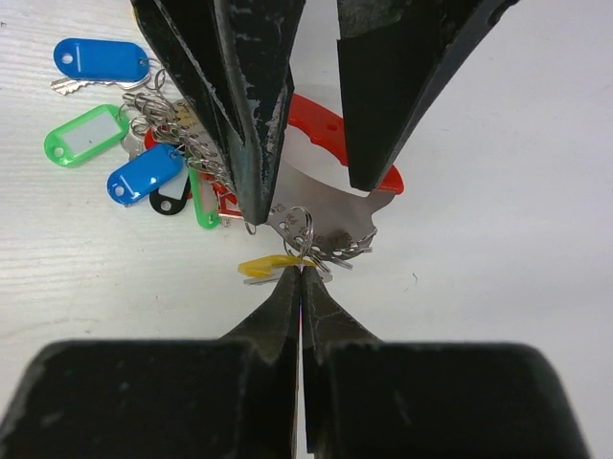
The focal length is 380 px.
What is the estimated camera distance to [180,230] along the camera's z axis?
0.242 m

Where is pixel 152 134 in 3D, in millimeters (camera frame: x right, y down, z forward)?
(-91, -57, 221)

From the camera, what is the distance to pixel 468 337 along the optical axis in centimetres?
33.9

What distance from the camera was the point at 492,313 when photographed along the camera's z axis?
34.5cm

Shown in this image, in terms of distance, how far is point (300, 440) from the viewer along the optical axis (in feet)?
0.329

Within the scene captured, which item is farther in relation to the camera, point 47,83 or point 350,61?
point 47,83

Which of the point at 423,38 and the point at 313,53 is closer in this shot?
the point at 423,38

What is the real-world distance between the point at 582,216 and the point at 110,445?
0.446 meters

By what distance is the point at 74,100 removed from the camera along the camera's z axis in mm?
212

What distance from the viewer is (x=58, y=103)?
0.688 feet

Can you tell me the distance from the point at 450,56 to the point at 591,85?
1.106 ft

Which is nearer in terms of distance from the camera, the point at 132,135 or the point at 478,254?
the point at 132,135

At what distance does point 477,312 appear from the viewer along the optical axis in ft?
1.109

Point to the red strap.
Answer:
[320, 124]

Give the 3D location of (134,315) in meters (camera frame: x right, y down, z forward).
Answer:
(-0.111, 0.054, 0.240)

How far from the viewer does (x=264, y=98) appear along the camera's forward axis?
0.091 m

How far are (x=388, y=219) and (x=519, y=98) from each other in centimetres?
16.2

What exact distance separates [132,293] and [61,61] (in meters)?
0.140
